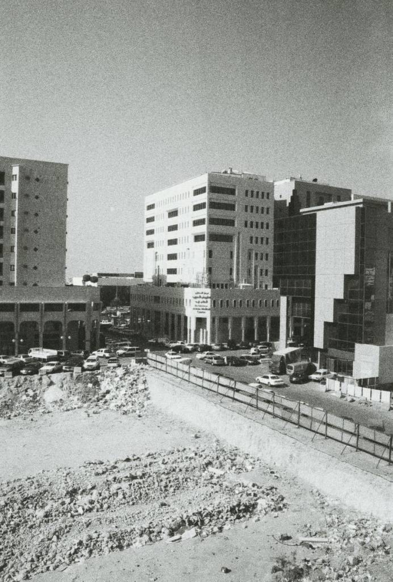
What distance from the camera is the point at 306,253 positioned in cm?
6575

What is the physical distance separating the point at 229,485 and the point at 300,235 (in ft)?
142

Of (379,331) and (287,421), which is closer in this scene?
(287,421)

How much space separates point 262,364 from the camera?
6662cm

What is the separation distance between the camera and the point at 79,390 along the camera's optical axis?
53.4 m

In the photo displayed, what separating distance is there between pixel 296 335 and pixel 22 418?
117 ft

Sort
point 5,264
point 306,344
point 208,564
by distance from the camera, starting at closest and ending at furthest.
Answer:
1. point 208,564
2. point 306,344
3. point 5,264

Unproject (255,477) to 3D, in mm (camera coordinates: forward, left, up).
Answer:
(31594, -3640, -11442)

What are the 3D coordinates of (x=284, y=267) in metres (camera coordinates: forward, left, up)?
(70.12, -11.94, 3.21)

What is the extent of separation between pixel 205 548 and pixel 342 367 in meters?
39.3

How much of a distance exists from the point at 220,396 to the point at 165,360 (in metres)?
15.1

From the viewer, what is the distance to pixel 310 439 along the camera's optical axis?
32.8 m

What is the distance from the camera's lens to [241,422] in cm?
3794

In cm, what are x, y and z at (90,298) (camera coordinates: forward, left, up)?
(7650, 1573, -114)

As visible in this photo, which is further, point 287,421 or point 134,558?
point 287,421

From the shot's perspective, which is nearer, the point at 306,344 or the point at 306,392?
the point at 306,392

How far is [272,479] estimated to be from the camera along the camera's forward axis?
31219 mm

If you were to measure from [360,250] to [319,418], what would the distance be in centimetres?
2825

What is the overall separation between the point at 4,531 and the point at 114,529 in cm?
518

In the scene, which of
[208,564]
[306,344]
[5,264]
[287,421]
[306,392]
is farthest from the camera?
[5,264]

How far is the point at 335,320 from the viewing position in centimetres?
5978

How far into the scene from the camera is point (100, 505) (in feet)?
89.9

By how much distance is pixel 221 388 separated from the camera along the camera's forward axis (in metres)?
46.2
